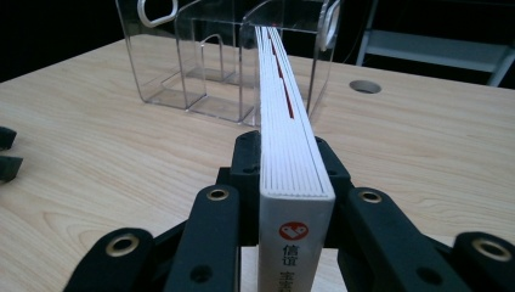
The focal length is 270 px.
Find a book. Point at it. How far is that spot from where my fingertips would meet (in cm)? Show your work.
Where the fingertips would meet: pixel (277, 161), depth ≈ 11.2 cm
Book: pixel (286, 133), depth ≈ 9.2 cm
Ahead = object depth - fingertip depth = 9.2 - 11.2 = -2.0 cm
Right of the fingertips ≈ 0.1 cm
Down from the fingertips ≈ -1.1 cm
Total distance = sqrt(ahead^2 + right^2 + down^2) = sqrt((-2.0)^2 + 0.1^2 + (-1.1)^2) = 2.3 cm
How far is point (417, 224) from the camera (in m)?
0.22
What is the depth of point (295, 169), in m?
0.08
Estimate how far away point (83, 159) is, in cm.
28.2
